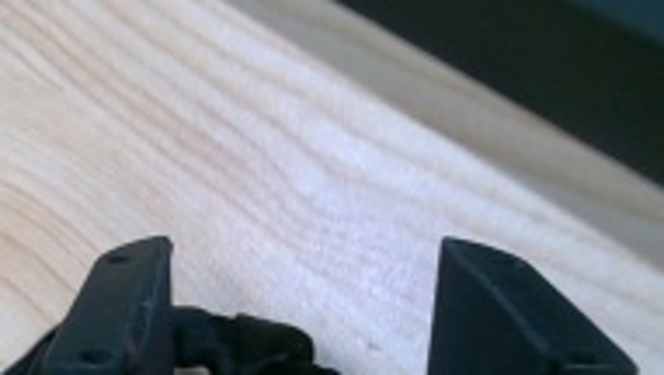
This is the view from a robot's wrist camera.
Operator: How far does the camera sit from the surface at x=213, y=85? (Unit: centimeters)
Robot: It's about 16.0 centimeters away.
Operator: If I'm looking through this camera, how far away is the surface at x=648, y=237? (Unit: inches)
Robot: Roughly 5.3 inches.
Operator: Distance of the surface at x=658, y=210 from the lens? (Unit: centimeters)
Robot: 13.9 centimeters.
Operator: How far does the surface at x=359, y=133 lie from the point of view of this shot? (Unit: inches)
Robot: I'd estimate 5.9 inches.
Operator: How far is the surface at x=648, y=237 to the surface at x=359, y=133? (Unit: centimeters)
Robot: About 5.4 centimeters, straight-line.
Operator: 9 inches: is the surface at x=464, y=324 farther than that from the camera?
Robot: no
